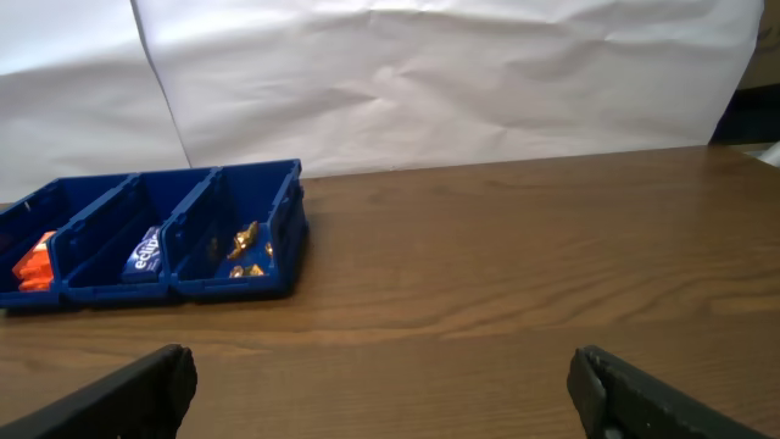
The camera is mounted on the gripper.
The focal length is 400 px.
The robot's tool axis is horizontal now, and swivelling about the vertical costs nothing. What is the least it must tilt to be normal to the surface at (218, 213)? 3 deg
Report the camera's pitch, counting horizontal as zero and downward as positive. 30 deg
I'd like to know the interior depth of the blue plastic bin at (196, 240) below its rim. 0.078 m
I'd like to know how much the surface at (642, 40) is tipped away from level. 89 deg
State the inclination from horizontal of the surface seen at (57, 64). 87 deg
